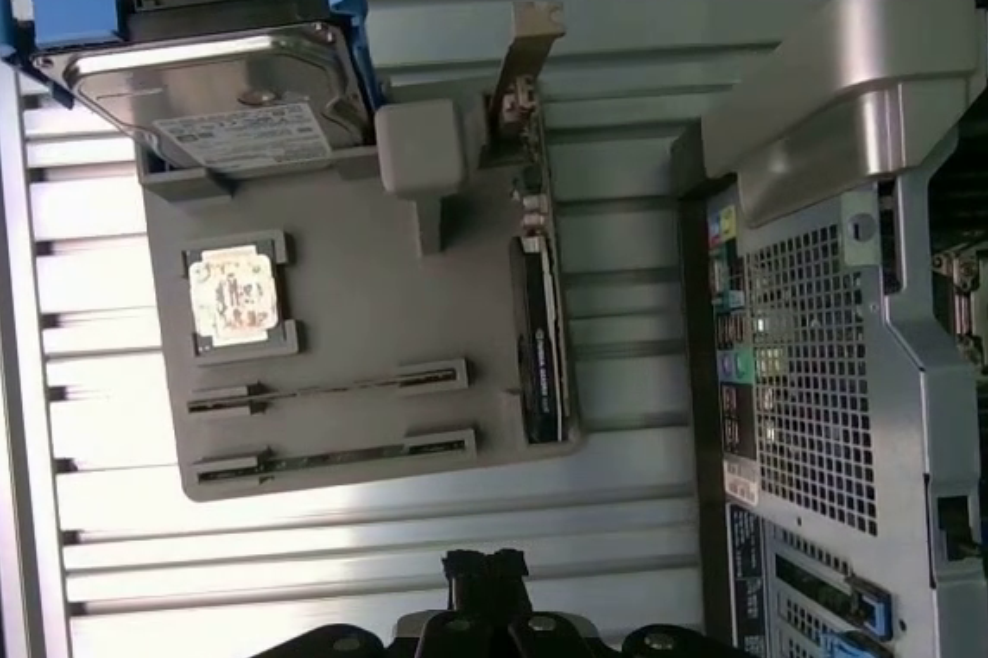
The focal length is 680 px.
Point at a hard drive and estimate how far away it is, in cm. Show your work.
Position in the image: (242, 76)
Edge pixels: (50, 87), (368, 57)
Apparent span = sqrt((368 - 50)^2 + (87 - 57)^2) = 319 px
Actual span ≈ 11.1 cm
Depth = focal length * actual span / apparent span = 680 * 11.1 / 319 = 23.7 cm
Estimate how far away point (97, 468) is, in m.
0.373
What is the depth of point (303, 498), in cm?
37.1
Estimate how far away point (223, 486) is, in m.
0.345
